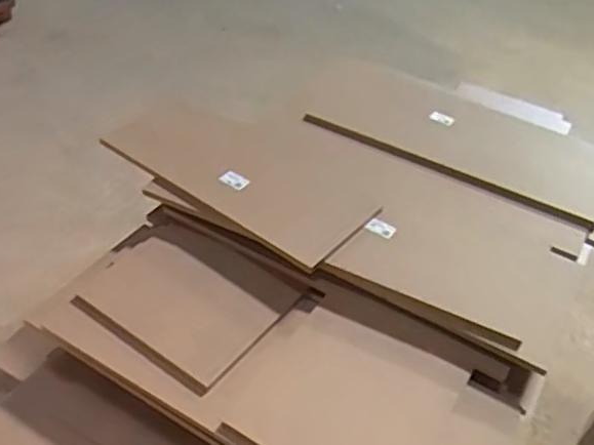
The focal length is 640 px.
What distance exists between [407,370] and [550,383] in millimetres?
808

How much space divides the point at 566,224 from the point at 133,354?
96.7 centimetres

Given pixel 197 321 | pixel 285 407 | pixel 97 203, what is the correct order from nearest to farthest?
pixel 285 407, pixel 197 321, pixel 97 203

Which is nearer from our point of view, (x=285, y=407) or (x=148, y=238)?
(x=285, y=407)

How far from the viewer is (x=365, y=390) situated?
46.71 inches

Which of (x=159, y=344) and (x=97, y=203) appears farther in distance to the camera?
(x=97, y=203)

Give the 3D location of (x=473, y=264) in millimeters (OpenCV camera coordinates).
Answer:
(387, 91, 1406)

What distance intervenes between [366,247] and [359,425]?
1.231 feet

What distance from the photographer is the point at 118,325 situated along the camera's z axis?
4.179ft

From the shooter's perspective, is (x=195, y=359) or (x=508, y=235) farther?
(x=508, y=235)

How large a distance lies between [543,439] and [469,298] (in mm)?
616

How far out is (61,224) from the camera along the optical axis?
7.738 feet

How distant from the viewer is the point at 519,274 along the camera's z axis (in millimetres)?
1397

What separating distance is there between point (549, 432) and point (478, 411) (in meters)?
0.699

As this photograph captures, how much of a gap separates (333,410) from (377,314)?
0.773 ft

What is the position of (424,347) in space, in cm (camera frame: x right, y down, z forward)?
(24.9, 24.4, 125.3)

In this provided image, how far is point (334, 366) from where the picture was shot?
1.220 meters

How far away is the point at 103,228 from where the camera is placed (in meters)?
2.314

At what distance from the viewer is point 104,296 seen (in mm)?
1327

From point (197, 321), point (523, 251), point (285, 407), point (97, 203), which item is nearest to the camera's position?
point (285, 407)

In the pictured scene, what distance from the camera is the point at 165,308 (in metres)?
1.306

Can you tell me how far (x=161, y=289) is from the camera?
1343 millimetres

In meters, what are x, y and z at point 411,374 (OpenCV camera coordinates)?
(0.216, 0.286, 1.206)
